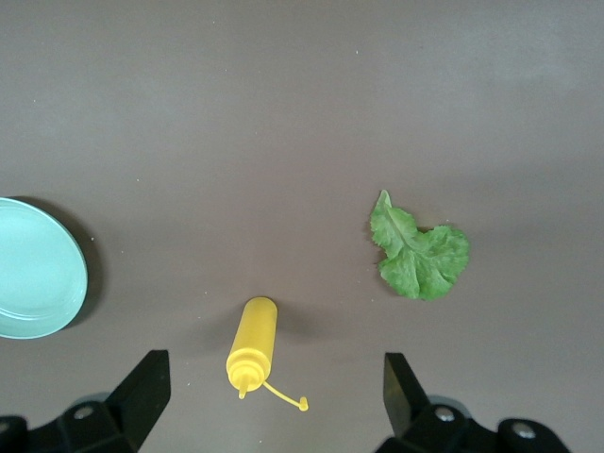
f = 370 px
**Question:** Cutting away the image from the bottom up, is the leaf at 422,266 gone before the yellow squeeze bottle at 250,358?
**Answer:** no

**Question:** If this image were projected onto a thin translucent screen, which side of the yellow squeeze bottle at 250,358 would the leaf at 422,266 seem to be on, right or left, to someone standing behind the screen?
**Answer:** left

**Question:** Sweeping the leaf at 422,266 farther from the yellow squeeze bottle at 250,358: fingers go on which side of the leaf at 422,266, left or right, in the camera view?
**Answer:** left

